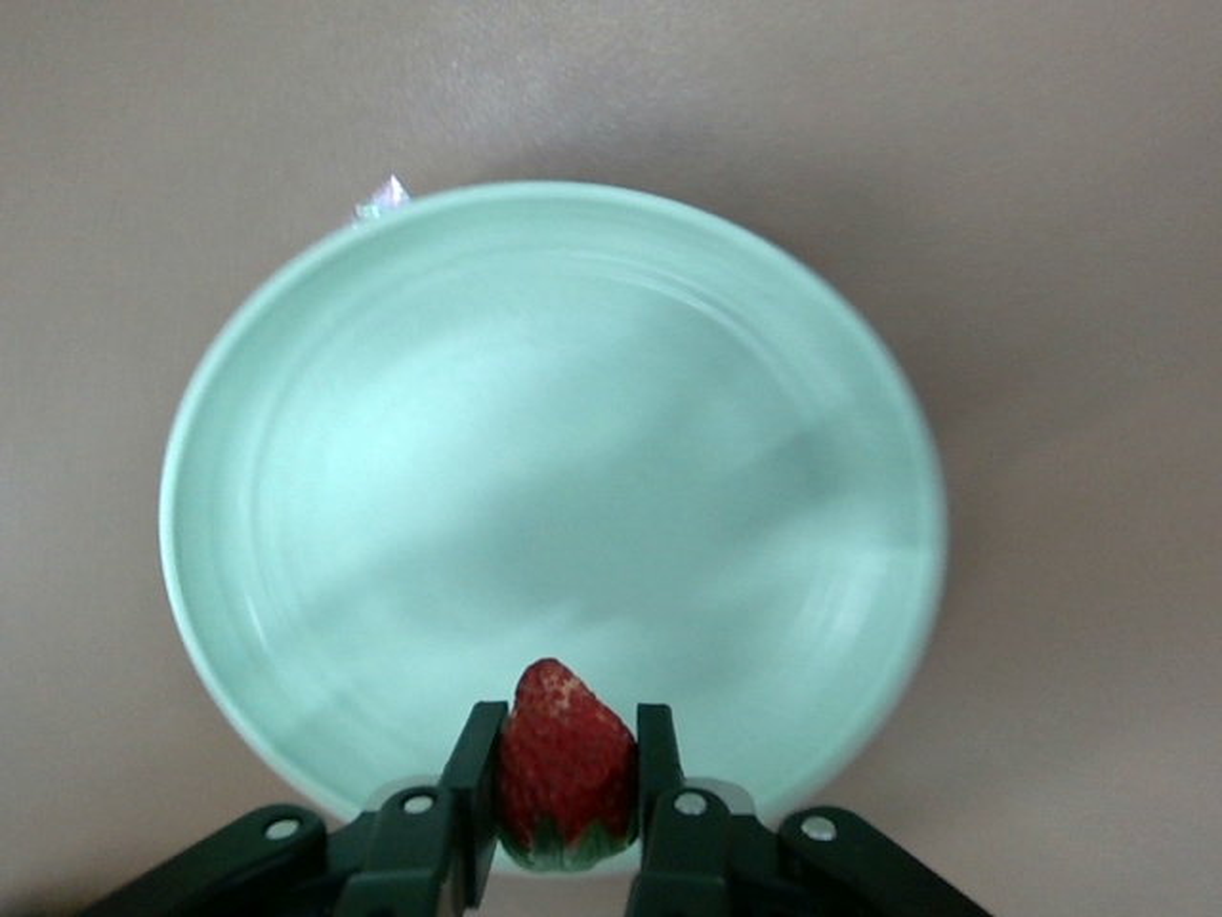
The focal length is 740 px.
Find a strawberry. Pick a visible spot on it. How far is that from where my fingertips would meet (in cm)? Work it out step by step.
Where the fingertips would meet: pixel (570, 746), depth ≈ 16.4 cm
Strawberry: pixel (566, 755), depth ≈ 12.9 cm
Forward = object depth - fingertip depth = 12.9 - 16.4 = -3.5 cm
Right of the fingertips ≈ 0.1 cm
Down from the fingertips ≈ -1.2 cm
Total distance = sqrt(forward^2 + right^2 + down^2) = sqrt((-3.5)^2 + 0.1^2 + (-1.2)^2) = 3.7 cm
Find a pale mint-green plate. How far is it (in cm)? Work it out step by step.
Pixel: (520, 425)
Opposite edges: (163, 499), (942, 502)
Apparent span = sqrt((942 - 163)^2 + (502 - 499)^2) = 779 px
Physical span ≈ 19.2 cm
Depth = focal length * physical span / apparent span = 740 * 19.2 / 779 = 18.2 cm
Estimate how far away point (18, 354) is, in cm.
18.9
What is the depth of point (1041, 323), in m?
0.194
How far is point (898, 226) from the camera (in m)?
0.184
